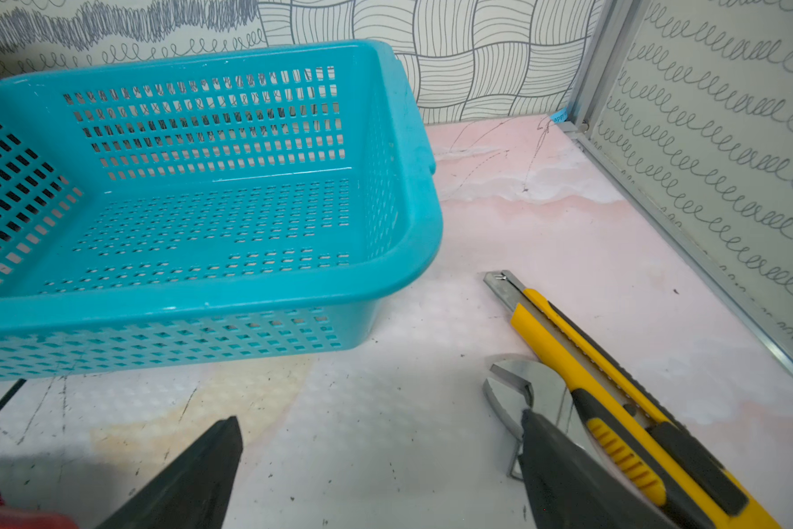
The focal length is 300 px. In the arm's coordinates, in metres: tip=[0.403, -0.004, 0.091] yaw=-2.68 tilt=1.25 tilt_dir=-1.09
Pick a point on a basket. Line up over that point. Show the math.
Basket: pixel (196, 208)
Where the gripper would land: (384, 487)
Error right in the picture ~ -0.180 m
Error up in the picture ~ 0.207 m
Picture right, in the arm's axes = (cos(yaw), sin(yaw)) = (cos(-2.68), sin(-2.68)) = (-0.895, -0.445)
Picture up, in the arm's axes = (-sin(yaw), cos(yaw)) = (0.445, -0.895)
Move = error right * picture right + error up * picture up = -0.180 * (-0.895, -0.445) + 0.207 * (0.445, -0.895) = (0.253, -0.105) m
Goal = tip + move = (0.403, -0.004) + (0.253, -0.105) = (0.656, -0.109) m
Distance to move = sqrt(0.253**2 + (-0.105)**2) = 0.274 m
Lined up before moving (within 0.02 m)? 0.274 >= 0.02, so no
